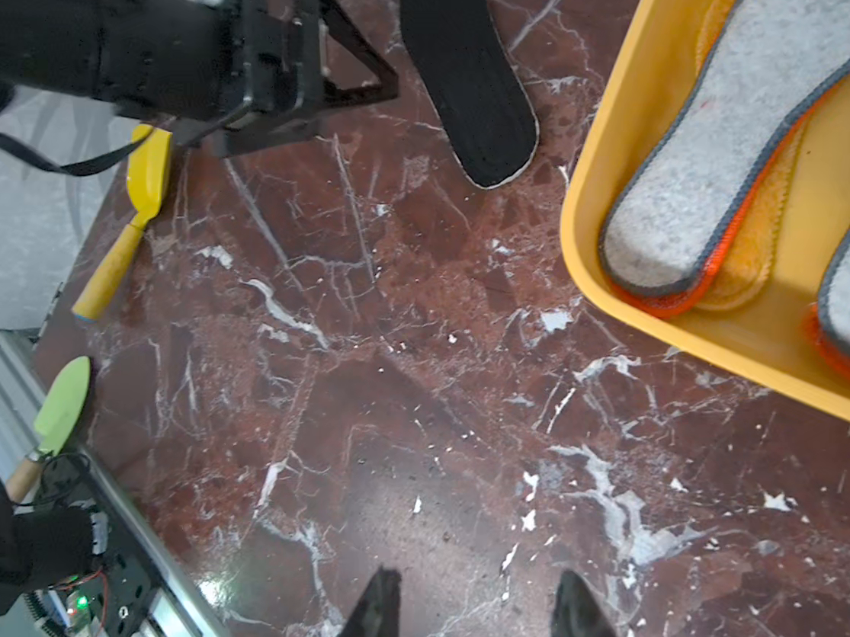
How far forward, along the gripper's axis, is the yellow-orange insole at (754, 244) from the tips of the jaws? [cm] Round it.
Something like 21 cm.

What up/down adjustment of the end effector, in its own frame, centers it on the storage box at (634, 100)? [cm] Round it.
It's 5 cm up.

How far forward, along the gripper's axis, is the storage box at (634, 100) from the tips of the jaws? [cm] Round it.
Something like 25 cm.

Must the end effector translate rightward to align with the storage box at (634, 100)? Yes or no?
Yes.

